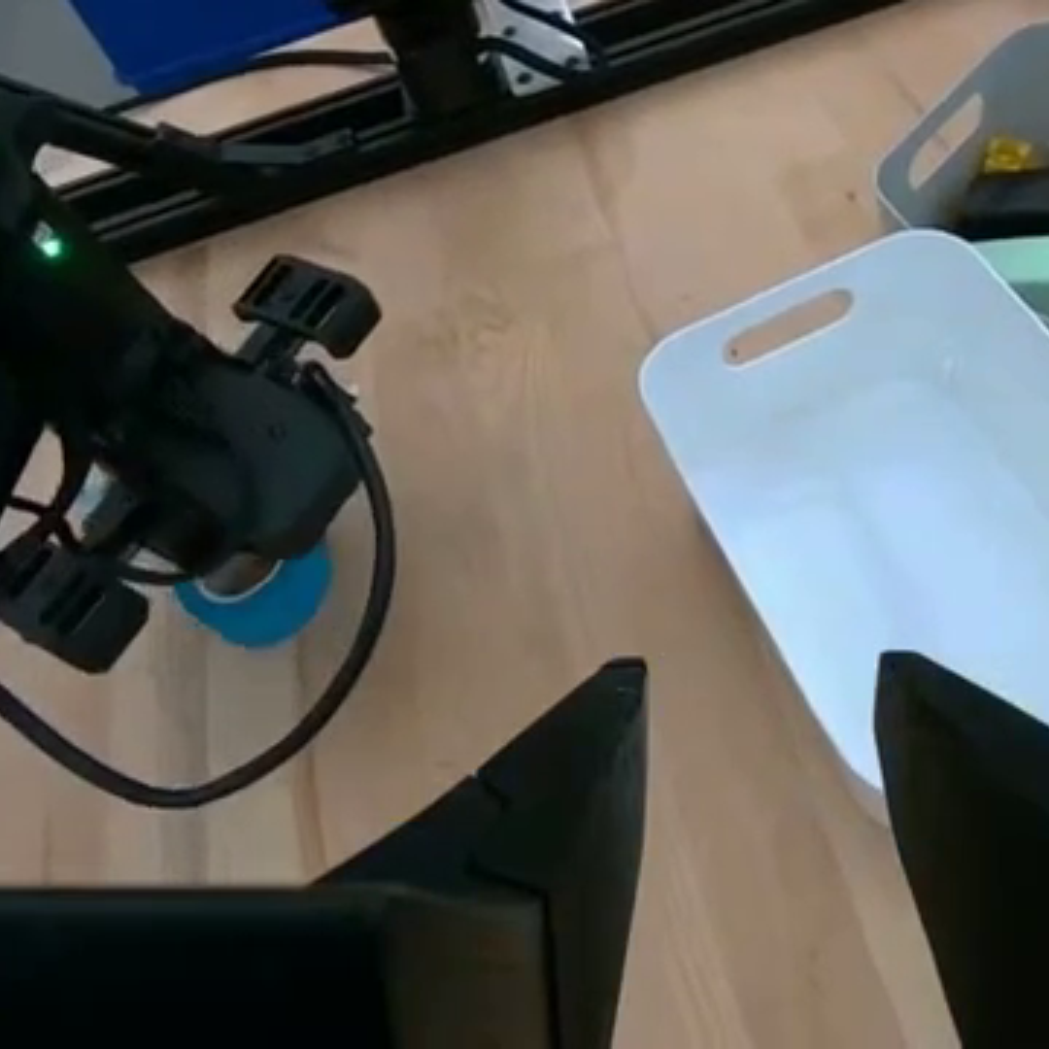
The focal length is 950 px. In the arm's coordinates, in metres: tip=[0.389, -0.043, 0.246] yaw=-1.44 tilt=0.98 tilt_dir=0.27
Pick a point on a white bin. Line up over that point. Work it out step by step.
White bin: pixel (951, 514)
Going straight down, the gripper lands at: (854, 1005)
Offset right in the image ≈ 0.059 m
Offset up in the image ≈ 0.179 m
Image right, in the arm's axes = (cos(yaw), sin(yaw)) = (cos(-1.44), sin(-1.44)) = (0.130, -0.991)
Image up, in the arm's axes = (-sin(yaw), cos(yaw)) = (0.991, 0.130)
Move = offset right * image right + offset up * image up = 0.059 * (0.130, -0.991) + 0.179 * (0.991, 0.130) = (0.185, -0.035) m
Goal = tip + move = (0.389, -0.043) + (0.185, -0.035) = (0.574, -0.078) m
Distance to move = sqrt(0.185^2 + (-0.035)^2) = 0.188 m
Lined up to begin with (within 0.02 m)? 0.188 >= 0.02, so no
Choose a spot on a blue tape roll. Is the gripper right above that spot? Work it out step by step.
Blue tape roll: pixel (266, 616)
Going straight down, the gripper lands at: (854, 1005)
Offset right in the image ≈ -0.229 m
Offset up in the image ≈ 0.151 m
Image right, in the arm's axes = (cos(yaw), sin(yaw)) = (cos(-1.44), sin(-1.44)) = (0.130, -0.991)
Image up, in the arm's axes = (-sin(yaw), cos(yaw)) = (0.991, 0.130)
Move = offset right * image right + offset up * image up = -0.229 * (0.130, -0.991) + 0.151 * (0.991, 0.130) = (0.120, 0.247) m
Goal = tip + move = (0.389, -0.043) + (0.120, 0.247) = (0.509, 0.204) m
Distance to move = sqrt(0.120^2 + 0.247^2) = 0.275 m
Lined up (within 0.02 m)? 0.275 >= 0.02, so no
